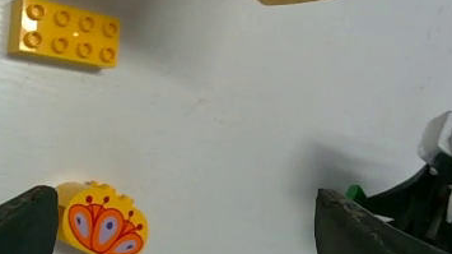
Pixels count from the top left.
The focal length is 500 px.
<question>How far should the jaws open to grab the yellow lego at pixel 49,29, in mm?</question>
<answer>32 millimeters</answer>
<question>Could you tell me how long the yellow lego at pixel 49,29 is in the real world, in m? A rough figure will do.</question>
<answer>0.07 meters</answer>
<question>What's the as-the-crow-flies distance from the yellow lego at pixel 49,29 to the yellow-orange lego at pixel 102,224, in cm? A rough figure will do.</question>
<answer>12 centimeters</answer>
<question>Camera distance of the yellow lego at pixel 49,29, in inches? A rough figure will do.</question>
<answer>11 inches</answer>
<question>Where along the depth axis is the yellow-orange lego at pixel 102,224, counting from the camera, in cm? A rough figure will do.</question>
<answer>31 centimeters</answer>
